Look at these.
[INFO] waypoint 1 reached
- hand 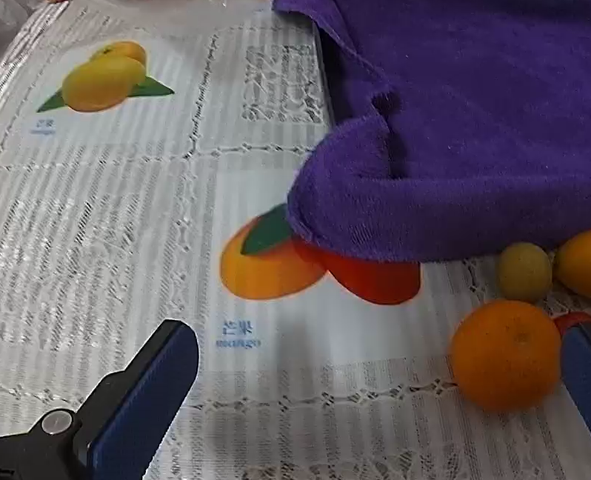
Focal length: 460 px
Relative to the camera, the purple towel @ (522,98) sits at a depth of 24.0 centimetres.
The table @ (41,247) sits 19.2 centimetres from the camera.
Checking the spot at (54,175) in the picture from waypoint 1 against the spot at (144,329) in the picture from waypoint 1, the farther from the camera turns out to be the spot at (54,175) in the picture from waypoint 1.
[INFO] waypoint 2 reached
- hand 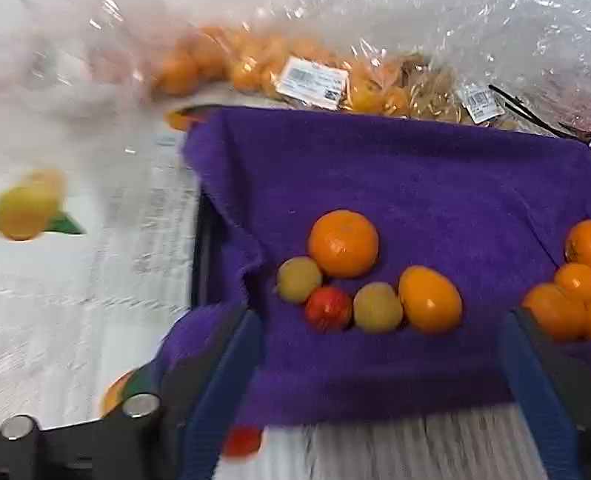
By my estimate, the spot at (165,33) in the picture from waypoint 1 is 28.3 centimetres from the camera.
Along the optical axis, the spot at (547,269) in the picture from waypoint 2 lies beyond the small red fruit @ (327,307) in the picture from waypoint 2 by 5.1 centimetres.
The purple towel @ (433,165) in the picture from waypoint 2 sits 35.3 centimetres from the camera.
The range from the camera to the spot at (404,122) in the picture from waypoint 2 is 33.9 centimetres.
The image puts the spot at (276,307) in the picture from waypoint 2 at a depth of 25.4 centimetres.
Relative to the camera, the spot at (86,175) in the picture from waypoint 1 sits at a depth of 21.5 centimetres.
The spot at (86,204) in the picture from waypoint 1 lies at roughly 20.5 centimetres from the camera.
